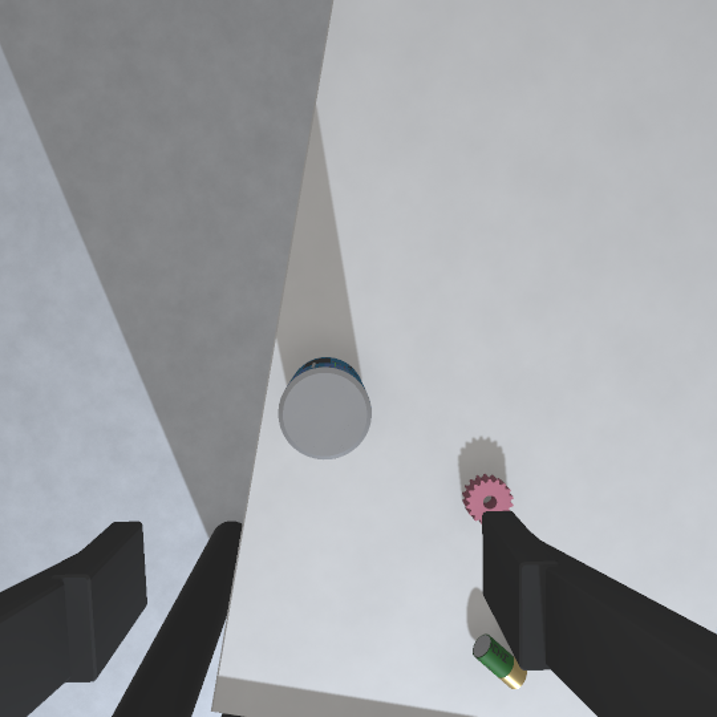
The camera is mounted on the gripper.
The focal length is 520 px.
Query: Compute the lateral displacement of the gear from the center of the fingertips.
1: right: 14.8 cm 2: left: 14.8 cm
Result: 1: right: 14.8 cm
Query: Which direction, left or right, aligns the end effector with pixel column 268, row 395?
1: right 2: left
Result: 2: left
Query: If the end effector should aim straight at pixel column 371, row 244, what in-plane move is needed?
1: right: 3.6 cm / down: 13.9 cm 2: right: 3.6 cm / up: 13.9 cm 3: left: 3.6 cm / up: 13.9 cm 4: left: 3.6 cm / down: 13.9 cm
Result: 2: right: 3.6 cm / up: 13.9 cm
